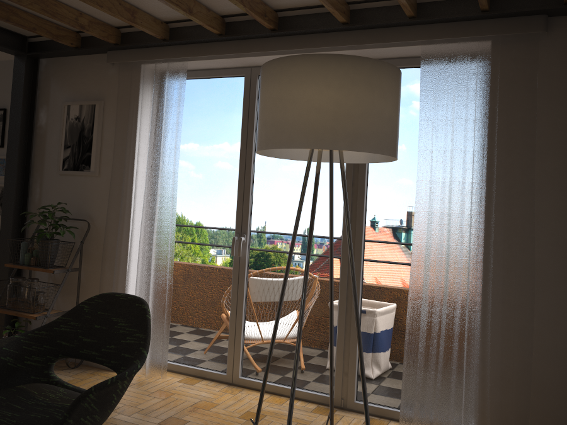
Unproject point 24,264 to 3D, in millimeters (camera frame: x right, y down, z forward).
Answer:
(-1874, 378, 4039)

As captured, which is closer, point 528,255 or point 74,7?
point 528,255

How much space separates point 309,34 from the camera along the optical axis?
3431mm

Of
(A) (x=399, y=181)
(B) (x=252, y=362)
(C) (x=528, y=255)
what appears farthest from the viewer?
(B) (x=252, y=362)

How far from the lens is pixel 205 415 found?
3392 millimetres

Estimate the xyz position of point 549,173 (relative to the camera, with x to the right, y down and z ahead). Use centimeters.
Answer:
(140, -21, 296)

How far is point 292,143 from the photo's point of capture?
162 cm

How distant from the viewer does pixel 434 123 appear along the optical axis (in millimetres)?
3169

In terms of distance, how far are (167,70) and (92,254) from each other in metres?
1.51

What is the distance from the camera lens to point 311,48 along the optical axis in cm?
352

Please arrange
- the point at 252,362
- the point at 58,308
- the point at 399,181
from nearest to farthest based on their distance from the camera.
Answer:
the point at 399,181 → the point at 252,362 → the point at 58,308

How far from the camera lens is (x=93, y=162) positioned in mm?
4211

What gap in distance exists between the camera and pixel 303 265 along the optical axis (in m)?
3.78

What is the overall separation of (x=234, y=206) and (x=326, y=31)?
1.38m

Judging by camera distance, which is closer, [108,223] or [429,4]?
[429,4]

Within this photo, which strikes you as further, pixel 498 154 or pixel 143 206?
pixel 143 206

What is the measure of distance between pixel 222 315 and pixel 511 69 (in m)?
2.47

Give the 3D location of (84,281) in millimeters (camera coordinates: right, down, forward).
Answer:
(-1511, 521, 4253)

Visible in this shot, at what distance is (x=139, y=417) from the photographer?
3.30m

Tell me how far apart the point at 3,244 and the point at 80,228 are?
0.67 meters

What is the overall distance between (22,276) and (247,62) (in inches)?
99.3

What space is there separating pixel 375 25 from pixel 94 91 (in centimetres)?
227

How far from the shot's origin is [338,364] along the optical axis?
12.0 feet
